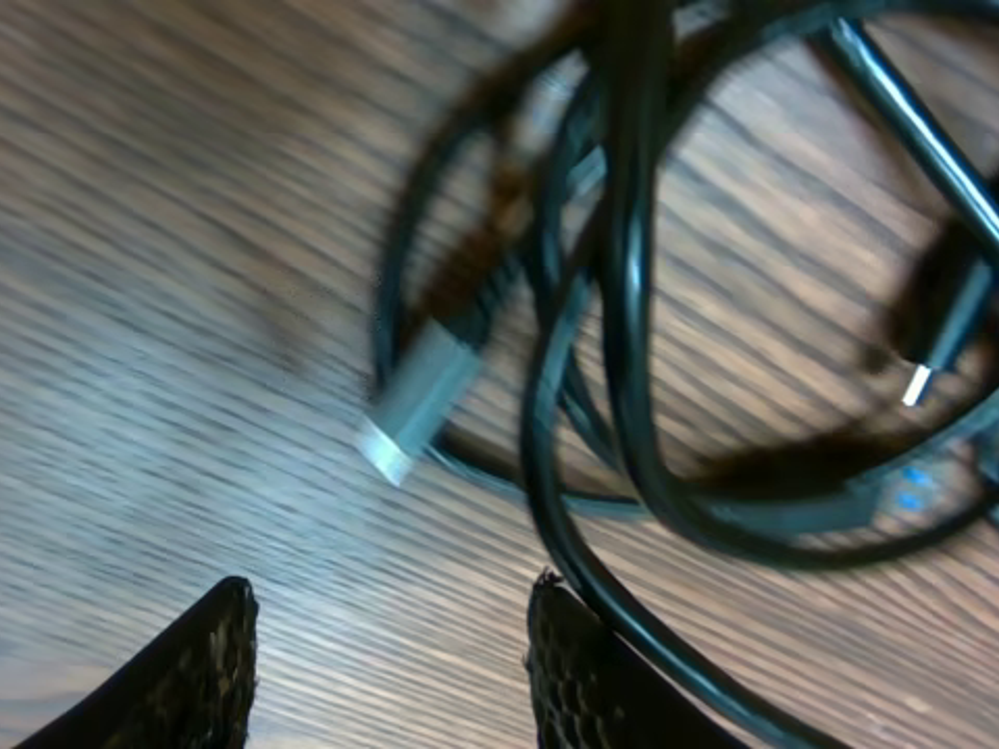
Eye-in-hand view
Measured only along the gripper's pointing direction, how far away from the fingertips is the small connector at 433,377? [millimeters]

29 mm.

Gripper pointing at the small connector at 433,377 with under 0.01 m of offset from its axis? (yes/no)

No.

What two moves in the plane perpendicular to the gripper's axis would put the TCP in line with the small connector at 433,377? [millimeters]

6 mm to the right, then 23 mm up.

